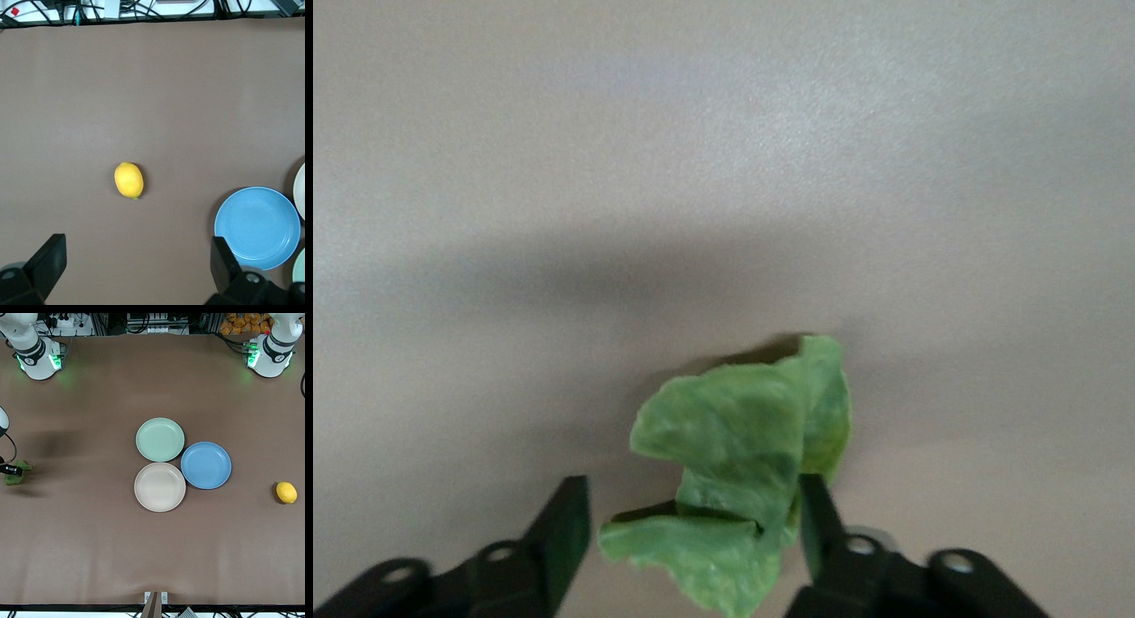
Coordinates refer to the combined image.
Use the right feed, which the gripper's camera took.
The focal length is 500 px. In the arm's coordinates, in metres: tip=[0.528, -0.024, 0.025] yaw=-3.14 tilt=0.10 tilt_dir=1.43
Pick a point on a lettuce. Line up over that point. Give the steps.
Lettuce: at (744, 464)
Where the gripper would land: (694, 485)
Gap right in the image ≈ 0.016 m
Gap up in the image ≈ 0.011 m
Image right, in the arm's axes = (cos(yaw), sin(yaw)) = (cos(-3.14), sin(-3.14)) = (-1.000, -0.002)
Image up, in the arm's axes = (-sin(yaw), cos(yaw)) = (0.002, -1.000)
Move = gap right · image right + gap up · image up = 0.016 · (-1.000, -0.002) + 0.011 · (0.002, -1.000) = (-0.016, -0.011) m
Target = tip + move = (0.528, -0.024) + (-0.016, -0.011) = (0.512, -0.035) m
Distance to move = √((-0.016)² + (-0.011)²) = 0.019 m
Lined up already (within 0.02 m)? 0.019 < 0.02, so yes
